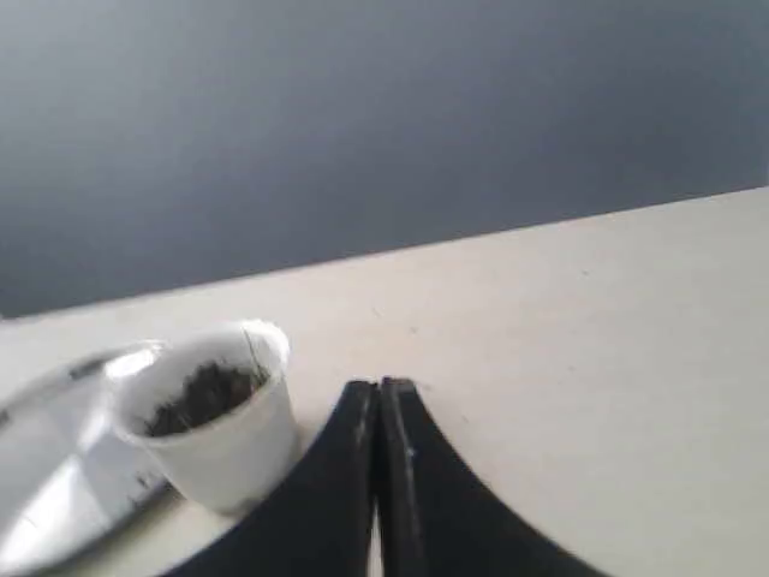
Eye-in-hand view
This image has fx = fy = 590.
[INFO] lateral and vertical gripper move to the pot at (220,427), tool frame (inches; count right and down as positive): (-3.7, 5.6)
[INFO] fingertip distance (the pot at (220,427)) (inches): 10.3
